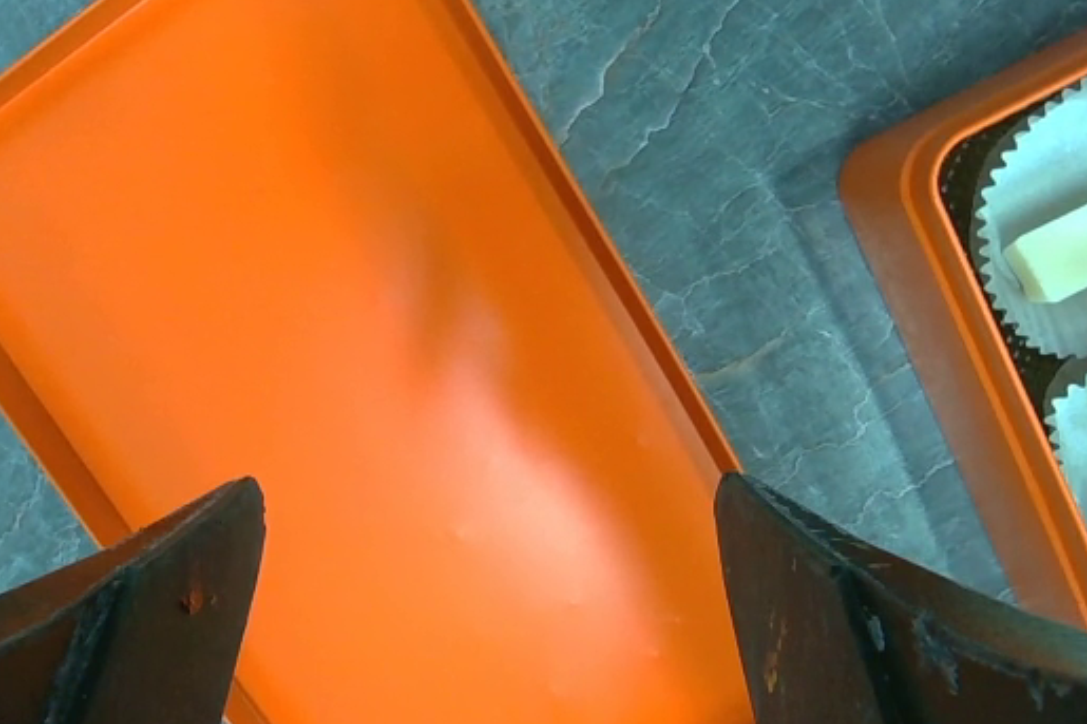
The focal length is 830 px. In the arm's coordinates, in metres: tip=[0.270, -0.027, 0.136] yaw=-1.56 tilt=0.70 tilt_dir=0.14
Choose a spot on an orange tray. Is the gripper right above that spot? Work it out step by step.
Orange tray: pixel (262, 229)
Spot straight below the gripper: (534, 378)
Offset right in the picture ≈ -0.088 m
Offset up in the picture ≈ 0.049 m
Picture right, in the arm's axes = (cos(yaw), sin(yaw)) = (cos(-1.56), sin(-1.56)) = (0.011, -1.000)
Picture up, in the arm's axes = (-sin(yaw), cos(yaw)) = (1.000, 0.011)
Move = offset right × picture right + offset up × picture up = -0.088 × (0.011, -1.000) + 0.049 × (1.000, 0.011) = (0.048, 0.089) m
Target = tip + move = (0.270, -0.027) + (0.048, 0.089) = (0.318, 0.062) m
Distance to move = √(0.048² + 0.089²) = 0.101 m
Lined up (within 0.02 m)? 0.101 ≥ 0.02, so no
